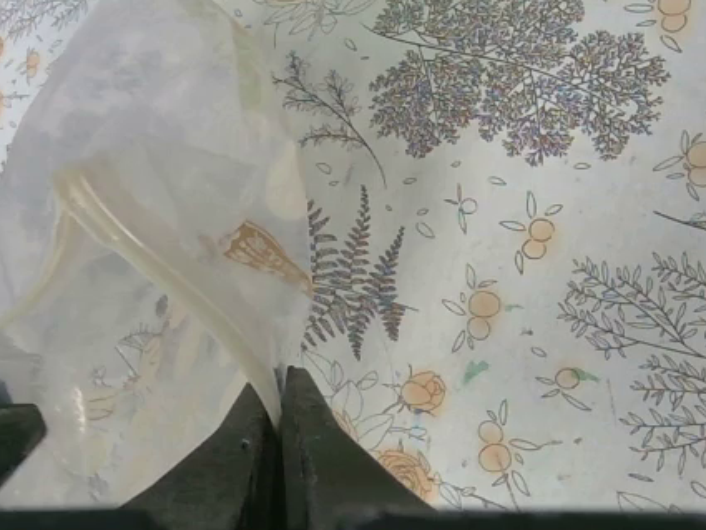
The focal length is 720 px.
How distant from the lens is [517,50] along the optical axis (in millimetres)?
307

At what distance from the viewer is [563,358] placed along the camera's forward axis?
0.920ft

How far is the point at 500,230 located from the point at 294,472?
0.222 metres

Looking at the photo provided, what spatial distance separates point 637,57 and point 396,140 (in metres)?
0.100

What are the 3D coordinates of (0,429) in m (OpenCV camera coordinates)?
(-0.096, 0.045, 0.186)

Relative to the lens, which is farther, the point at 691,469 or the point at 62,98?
the point at 62,98

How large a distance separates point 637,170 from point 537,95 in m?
0.050

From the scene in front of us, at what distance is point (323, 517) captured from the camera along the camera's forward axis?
72mm

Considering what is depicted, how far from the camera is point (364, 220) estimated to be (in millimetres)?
326

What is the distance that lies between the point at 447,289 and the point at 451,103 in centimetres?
8.0

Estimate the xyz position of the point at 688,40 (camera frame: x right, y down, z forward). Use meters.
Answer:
(0.122, -0.082, 0.278)

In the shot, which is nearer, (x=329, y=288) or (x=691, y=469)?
(x=691, y=469)

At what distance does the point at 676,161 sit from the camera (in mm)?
274

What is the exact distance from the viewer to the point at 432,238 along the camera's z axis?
0.310 meters

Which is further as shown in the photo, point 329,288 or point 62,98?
point 329,288

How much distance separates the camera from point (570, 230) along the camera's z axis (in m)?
0.286

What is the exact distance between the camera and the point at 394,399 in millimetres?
307

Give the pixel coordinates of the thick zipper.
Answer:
[148, 260]
